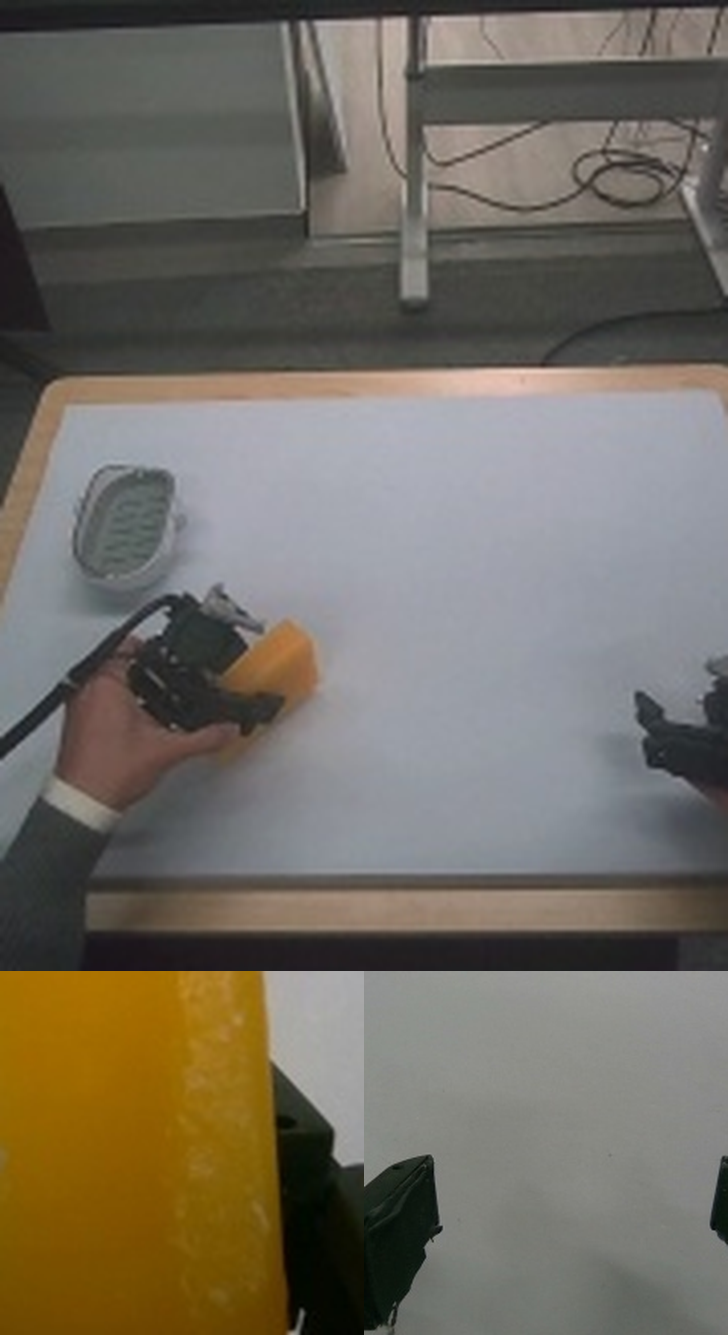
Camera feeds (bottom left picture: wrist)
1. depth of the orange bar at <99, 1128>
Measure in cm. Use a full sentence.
In this image, the depth of the orange bar at <99, 1128> is roughly 7.4 cm.
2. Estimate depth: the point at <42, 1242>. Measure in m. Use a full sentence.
The estimated depth of the point at <42, 1242> from the camera is 0.071 m.
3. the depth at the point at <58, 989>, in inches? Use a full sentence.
Looking through the camera, the point at <58, 989> is about 2.9 in away.
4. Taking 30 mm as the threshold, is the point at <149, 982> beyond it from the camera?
Yes
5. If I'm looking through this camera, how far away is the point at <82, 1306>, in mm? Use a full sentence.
The point at <82, 1306> sits 70 mm from the camera.
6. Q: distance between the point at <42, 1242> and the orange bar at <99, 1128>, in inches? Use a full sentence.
In the real scene, the point at <42, 1242> and the orange bar at <99, 1128> are separated by 0.5 in, point to point.
